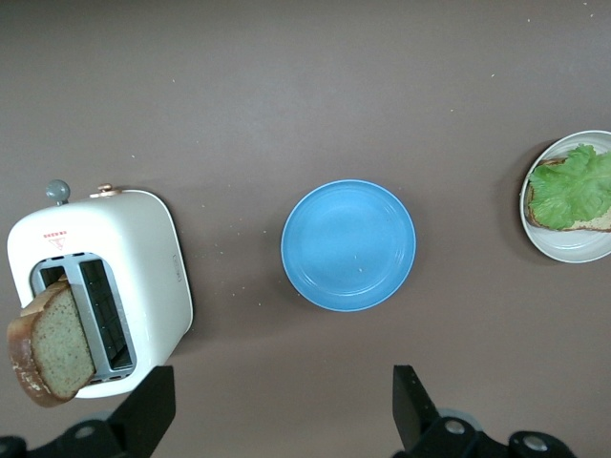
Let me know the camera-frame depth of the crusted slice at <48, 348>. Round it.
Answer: 0.35 meters from the camera.
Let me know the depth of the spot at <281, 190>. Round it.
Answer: 0.54 meters from the camera.
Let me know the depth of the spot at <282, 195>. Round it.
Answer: 0.55 meters from the camera.
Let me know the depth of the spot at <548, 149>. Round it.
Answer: 0.53 meters from the camera.
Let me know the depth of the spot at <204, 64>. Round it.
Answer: 0.51 meters from the camera.
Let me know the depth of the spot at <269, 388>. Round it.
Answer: 0.60 meters from the camera.
